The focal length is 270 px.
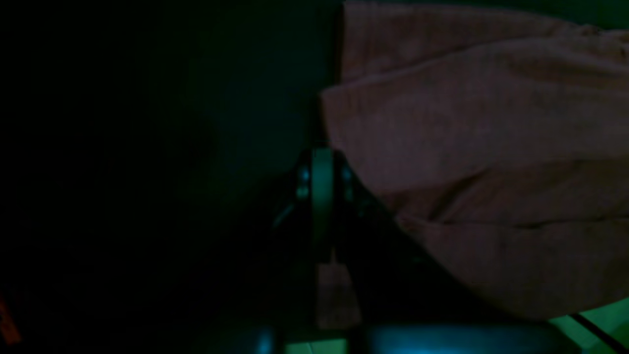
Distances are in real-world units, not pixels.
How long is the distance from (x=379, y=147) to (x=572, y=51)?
0.140 metres

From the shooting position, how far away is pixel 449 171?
0.164 m

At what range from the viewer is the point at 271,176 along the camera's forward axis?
0.163 metres

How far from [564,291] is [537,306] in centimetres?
2.2

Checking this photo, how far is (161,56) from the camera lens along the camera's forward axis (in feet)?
0.493

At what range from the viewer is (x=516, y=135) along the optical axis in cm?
16.4

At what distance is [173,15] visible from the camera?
0.485ft

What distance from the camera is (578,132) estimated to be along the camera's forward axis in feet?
0.562

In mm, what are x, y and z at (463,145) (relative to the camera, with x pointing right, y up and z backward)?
(87, 21, -162)

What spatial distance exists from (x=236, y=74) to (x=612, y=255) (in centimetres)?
28.1

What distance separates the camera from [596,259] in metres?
0.184

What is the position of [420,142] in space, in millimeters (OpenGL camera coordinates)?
(60, 22, -159)

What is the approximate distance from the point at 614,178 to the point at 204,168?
0.907 feet

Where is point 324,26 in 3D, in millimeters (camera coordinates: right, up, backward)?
(3, 87, -151)

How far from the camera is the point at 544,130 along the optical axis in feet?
0.546

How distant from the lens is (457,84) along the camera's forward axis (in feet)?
0.514

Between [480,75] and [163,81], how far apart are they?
185mm

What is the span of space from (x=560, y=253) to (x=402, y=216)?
11.9 centimetres
